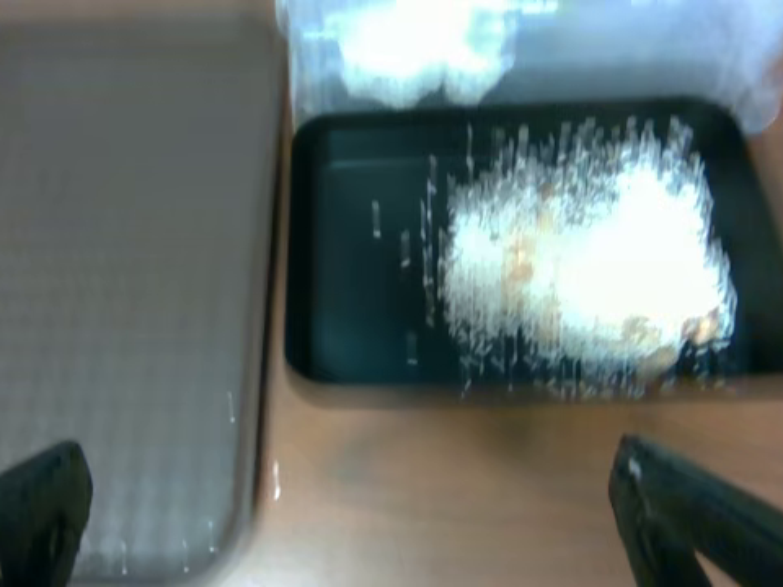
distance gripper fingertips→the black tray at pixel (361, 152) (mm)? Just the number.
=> 298
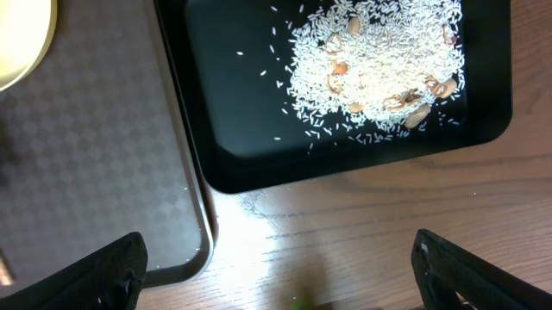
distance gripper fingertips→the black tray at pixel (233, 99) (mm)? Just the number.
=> 197
